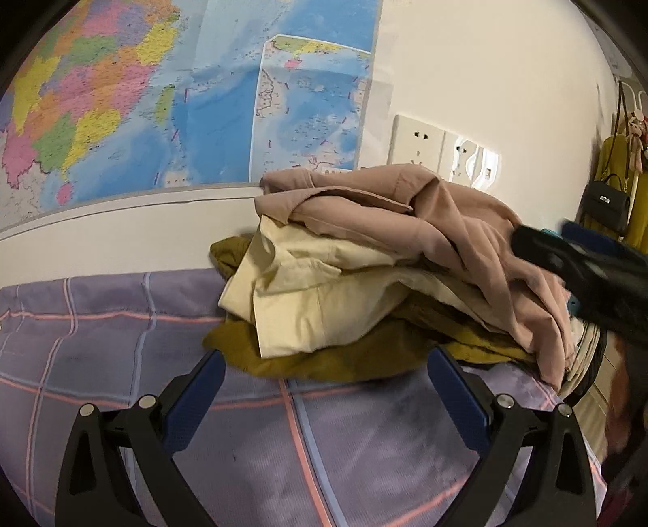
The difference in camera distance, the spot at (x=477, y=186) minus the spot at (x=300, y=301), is 15.5 cm.
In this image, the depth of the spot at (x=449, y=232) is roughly 20.1 cm.
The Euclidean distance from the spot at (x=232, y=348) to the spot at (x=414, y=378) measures 20.3 cm.
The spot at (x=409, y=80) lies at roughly 25.3 cm from the camera.
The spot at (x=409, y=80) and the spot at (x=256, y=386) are 43.0 cm apart.
